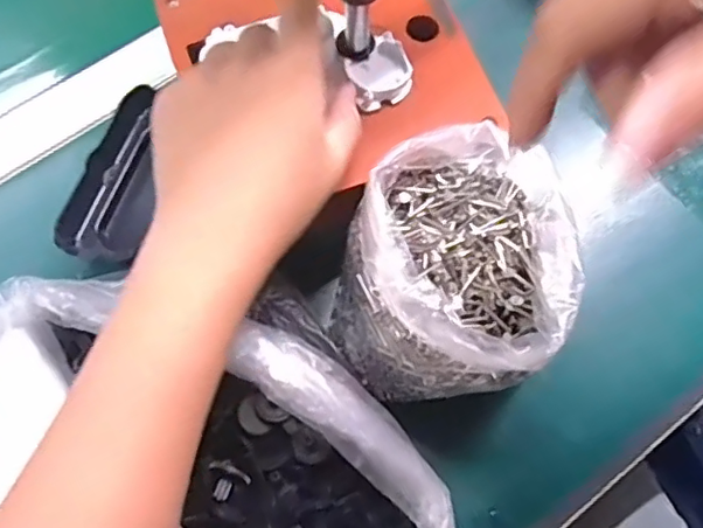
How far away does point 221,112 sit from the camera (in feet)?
0.839

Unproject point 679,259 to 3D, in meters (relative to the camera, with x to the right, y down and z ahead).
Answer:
(0.191, -0.002, 0.390)

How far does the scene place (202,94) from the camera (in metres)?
0.261

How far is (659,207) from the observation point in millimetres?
397

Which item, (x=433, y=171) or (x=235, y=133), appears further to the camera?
(x=433, y=171)

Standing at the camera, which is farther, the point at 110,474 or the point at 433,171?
the point at 433,171

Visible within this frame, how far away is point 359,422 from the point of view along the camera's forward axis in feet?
0.973

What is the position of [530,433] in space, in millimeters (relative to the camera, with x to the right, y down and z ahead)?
(97, 92, 360)

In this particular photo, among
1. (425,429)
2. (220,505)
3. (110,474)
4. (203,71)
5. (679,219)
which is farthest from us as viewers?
(679,219)

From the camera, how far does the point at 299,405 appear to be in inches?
11.38

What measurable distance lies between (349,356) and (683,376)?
7.53 inches

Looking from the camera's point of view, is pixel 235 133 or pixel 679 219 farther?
pixel 679 219

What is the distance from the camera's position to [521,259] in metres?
0.295

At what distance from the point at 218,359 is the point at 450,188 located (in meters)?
0.136

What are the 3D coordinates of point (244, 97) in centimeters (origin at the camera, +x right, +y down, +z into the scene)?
(-4.1, -6.4, 25.6)

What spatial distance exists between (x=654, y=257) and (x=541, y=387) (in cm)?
10.6

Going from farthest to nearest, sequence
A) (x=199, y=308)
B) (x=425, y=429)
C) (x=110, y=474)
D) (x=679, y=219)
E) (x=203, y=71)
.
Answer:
(x=679, y=219) → (x=425, y=429) → (x=203, y=71) → (x=199, y=308) → (x=110, y=474)

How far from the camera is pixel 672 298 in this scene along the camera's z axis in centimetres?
38.6

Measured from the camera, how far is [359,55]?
348 mm

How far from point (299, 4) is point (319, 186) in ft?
0.245

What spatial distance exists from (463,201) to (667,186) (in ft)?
0.543

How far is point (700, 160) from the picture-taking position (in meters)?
0.405

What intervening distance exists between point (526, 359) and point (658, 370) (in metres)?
0.157
